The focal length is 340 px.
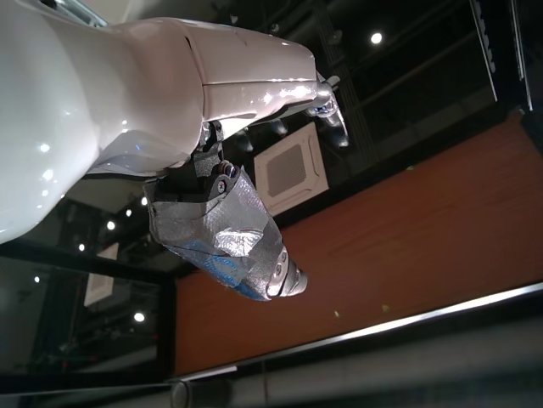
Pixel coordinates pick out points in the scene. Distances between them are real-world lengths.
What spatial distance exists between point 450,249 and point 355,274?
0.177 metres

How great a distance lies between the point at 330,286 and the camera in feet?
2.227

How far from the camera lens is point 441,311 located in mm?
539

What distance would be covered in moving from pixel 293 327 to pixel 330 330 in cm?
8.8

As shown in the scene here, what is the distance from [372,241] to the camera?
652mm

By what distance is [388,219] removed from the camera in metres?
0.646

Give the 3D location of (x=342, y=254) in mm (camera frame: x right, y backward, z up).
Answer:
(127, -684, -102)

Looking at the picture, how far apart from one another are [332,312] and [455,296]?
0.742 feet

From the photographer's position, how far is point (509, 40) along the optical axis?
0.466m

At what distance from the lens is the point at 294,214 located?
0.782 meters

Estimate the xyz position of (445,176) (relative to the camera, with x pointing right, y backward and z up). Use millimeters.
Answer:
(298, -602, 50)

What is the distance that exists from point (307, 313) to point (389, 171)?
330mm

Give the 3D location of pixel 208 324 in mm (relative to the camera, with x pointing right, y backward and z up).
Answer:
(-181, -856, -305)

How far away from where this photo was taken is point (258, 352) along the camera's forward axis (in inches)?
29.07

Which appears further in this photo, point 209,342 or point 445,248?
point 209,342

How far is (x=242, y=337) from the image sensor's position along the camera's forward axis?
77.8 cm

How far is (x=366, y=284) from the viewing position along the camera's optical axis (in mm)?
634

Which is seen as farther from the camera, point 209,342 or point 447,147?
point 209,342

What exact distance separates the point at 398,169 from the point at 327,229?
0.188 metres

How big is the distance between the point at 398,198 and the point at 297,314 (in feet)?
1.031
